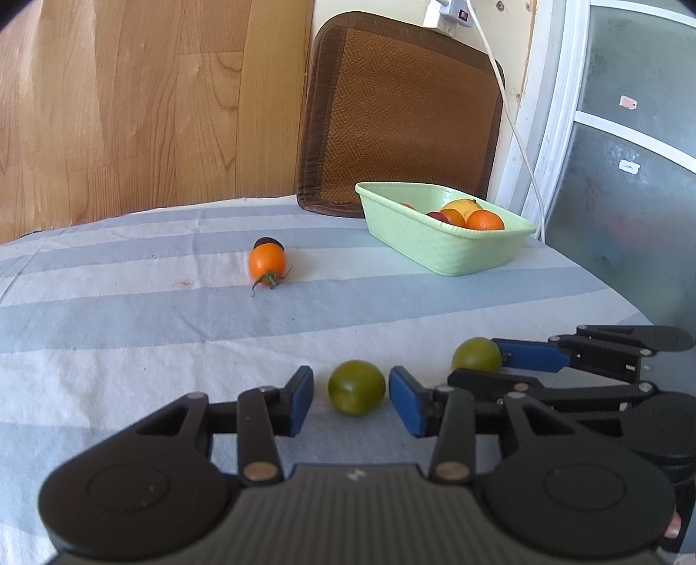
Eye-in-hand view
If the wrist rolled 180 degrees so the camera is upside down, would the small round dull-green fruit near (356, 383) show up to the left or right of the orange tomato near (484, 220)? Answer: right
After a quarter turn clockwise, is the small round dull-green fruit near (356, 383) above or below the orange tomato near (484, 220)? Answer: above
